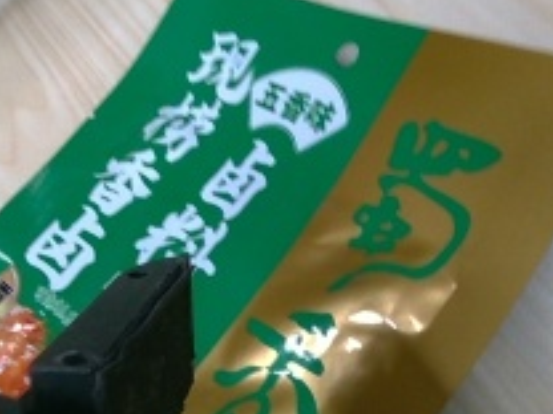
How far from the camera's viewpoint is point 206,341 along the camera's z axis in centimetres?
15.0

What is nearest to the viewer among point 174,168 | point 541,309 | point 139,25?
point 541,309

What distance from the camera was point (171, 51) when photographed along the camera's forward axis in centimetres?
20.5

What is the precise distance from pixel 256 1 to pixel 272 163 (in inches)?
2.56

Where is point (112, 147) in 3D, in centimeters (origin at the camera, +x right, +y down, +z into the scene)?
(-5.2, -1.9, 19.5)

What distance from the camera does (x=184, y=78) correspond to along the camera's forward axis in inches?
7.75

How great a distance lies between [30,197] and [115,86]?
4.7cm

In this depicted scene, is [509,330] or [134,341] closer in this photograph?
[134,341]

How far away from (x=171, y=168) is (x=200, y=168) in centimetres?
1.0

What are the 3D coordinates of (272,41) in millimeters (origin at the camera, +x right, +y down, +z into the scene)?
(-1, -53, 189)

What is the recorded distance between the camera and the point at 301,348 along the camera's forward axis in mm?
140

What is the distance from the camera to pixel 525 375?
151 millimetres

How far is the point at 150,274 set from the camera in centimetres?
9.3

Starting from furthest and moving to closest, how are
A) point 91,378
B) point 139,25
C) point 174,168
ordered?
1. point 139,25
2. point 174,168
3. point 91,378

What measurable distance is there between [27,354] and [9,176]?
0.251ft

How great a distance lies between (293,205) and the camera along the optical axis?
0.160m

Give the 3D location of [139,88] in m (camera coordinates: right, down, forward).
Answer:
(-0.045, -0.040, 0.203)

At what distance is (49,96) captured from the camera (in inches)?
8.93

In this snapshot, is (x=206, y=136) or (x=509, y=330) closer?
(x=509, y=330)

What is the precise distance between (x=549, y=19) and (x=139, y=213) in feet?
0.471

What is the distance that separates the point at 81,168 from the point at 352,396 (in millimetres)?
117

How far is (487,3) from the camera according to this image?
0.628 feet

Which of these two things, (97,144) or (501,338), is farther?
(97,144)
